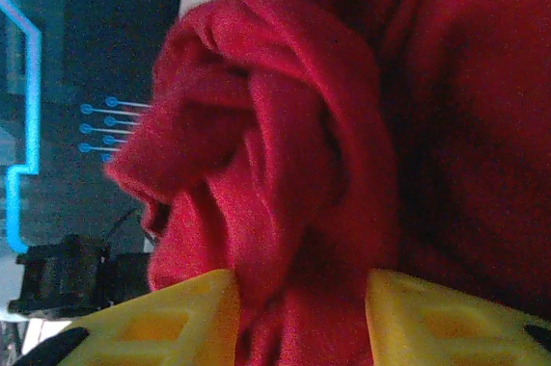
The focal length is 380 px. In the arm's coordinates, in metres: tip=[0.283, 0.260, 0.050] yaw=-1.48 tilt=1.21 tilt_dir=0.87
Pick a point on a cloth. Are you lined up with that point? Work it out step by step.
Cloth: pixel (427, 96)
Going straight down, the gripper lands at: (302, 288)
Offset right in the image: about 0.024 m
Offset up in the image: about 0.046 m
Image right, in the arm's axes = (cos(yaw), sin(yaw)) = (cos(-1.48), sin(-1.48)) = (0.091, -0.996)
Image up, in the arm's axes = (-sin(yaw), cos(yaw)) = (0.996, 0.091)
Move = offset right * image right + offset up * image up = 0.024 * (0.091, -0.996) + 0.046 * (0.996, 0.091) = (0.048, -0.020) m
Target = tip + move = (0.283, 0.260) + (0.048, -0.020) = (0.331, 0.240) m
Length of the move = sqrt(0.048^2 + (-0.020)^2) = 0.052 m
Lined up (within 0.02 m)? 0.052 >= 0.02, so no
